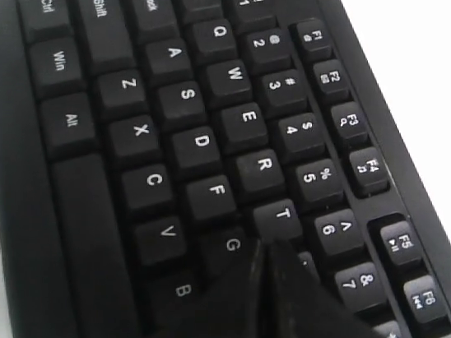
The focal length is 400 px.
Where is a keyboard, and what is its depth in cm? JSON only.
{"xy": [177, 127], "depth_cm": 14.3}
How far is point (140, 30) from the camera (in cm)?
15.2
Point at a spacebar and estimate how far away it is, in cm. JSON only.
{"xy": [108, 321], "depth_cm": 12.2}
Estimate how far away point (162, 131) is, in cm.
14.3
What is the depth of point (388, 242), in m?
0.136
